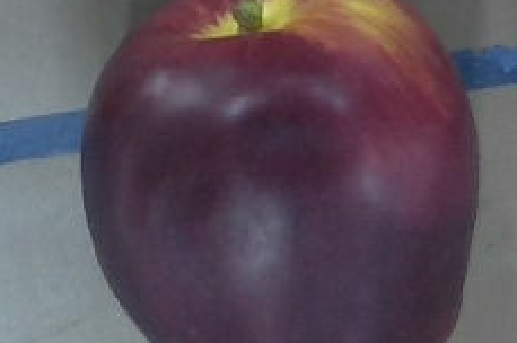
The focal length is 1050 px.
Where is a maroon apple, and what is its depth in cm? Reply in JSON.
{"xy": [281, 163], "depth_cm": 17.9}
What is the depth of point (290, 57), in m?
0.182
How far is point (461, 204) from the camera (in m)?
0.190
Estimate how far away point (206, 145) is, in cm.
18.2
